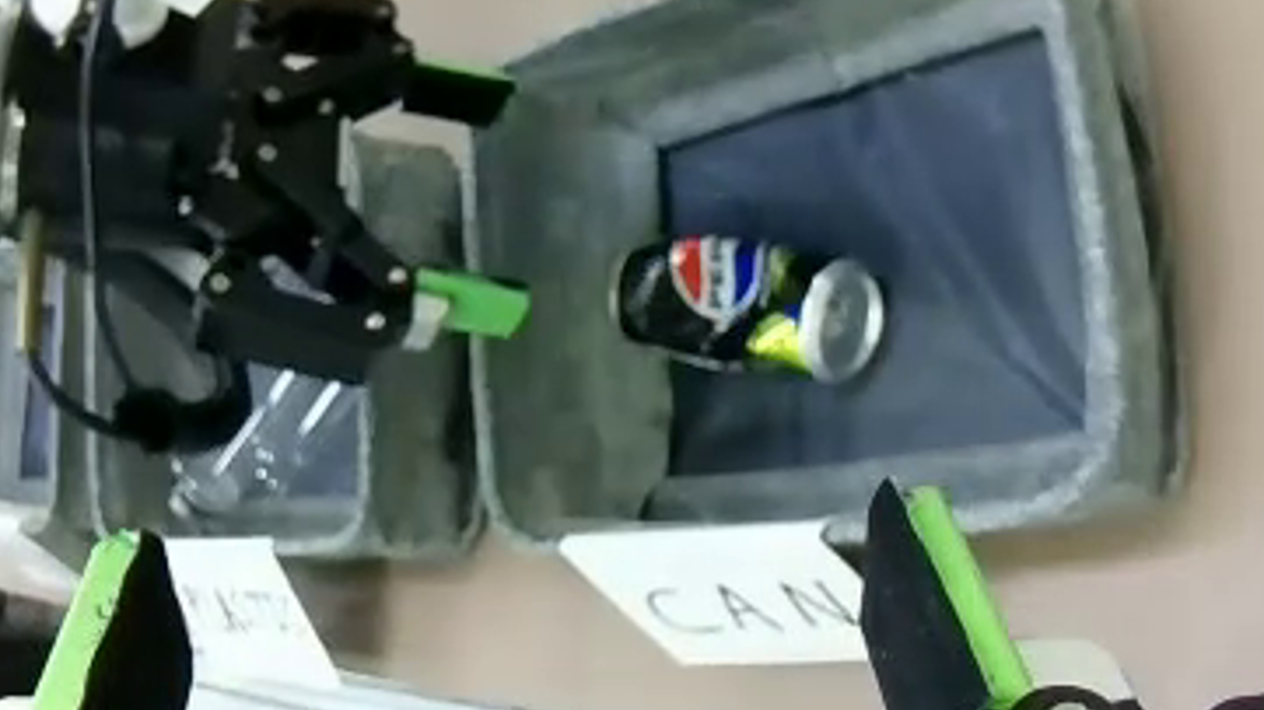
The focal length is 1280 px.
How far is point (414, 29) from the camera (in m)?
0.817
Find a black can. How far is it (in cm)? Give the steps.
Pixel: (730, 306)
Edges: (742, 368), (756, 243)
Span in pixels = √((756 - 742)² + (368 - 243)²) = 126 px
Physical span ≈ 5.3 cm
Depth = focal length · physical span / span in pixels = 1280 · 5.3 / 126 = 53.8 cm
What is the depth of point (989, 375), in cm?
47.6
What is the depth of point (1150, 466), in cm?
39.4
